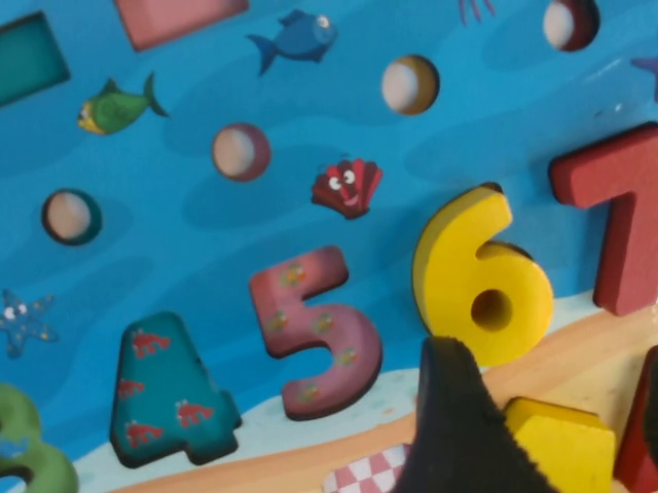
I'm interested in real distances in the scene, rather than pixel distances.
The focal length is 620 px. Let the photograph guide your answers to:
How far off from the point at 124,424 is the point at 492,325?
3.49 inches

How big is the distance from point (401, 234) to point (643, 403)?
0.074 metres

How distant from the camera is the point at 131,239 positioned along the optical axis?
13.7 cm

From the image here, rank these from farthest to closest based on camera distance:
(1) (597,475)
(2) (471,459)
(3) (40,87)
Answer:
(1) (597,475), (3) (40,87), (2) (471,459)

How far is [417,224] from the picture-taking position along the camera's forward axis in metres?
0.141

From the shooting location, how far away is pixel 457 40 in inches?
5.27

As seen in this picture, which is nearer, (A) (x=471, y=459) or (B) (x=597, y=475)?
(A) (x=471, y=459)

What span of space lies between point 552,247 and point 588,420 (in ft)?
0.143

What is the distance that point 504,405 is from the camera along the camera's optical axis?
15.3 centimetres

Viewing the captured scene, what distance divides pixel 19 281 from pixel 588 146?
128 millimetres

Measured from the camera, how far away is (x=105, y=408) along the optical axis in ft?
0.477

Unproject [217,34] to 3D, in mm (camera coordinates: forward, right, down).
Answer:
(130, -23, -45)

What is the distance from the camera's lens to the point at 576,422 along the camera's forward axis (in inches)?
5.86

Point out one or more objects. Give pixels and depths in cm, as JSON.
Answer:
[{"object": "yellow pentagon", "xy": [555, 442], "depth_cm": 14.9}]

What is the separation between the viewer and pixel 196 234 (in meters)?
0.138

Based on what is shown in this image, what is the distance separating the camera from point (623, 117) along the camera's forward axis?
0.456ft

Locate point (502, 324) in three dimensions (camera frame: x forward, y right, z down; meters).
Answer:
(0.141, 0.038, 0.016)

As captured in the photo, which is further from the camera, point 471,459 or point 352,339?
point 352,339
